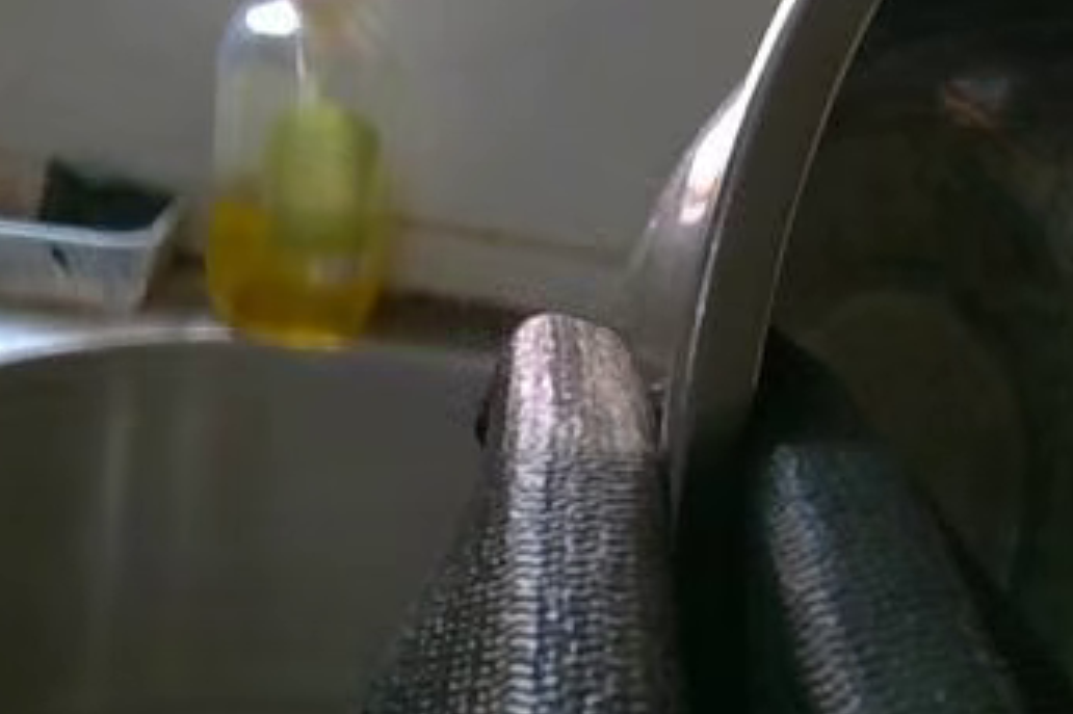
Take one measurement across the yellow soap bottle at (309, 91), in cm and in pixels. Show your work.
Real span: about 7.0 cm
Endpoints: (215, 87), (386, 96)
Span in pixels = sqrt((386 - 215)^2 + (96 - 87)^2) = 171 px
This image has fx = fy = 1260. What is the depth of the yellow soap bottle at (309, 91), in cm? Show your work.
Distance from the camera = focal length * real span / span in pixels = 1260 * 7.0 / 171 = 51.6 cm
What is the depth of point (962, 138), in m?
0.160
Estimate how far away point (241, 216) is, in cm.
49.8
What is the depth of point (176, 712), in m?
0.514
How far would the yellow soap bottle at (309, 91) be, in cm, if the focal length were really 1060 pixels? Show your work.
Distance from the camera = focal length * real span / span in pixels = 1060 * 7.0 / 171 = 43.4 cm
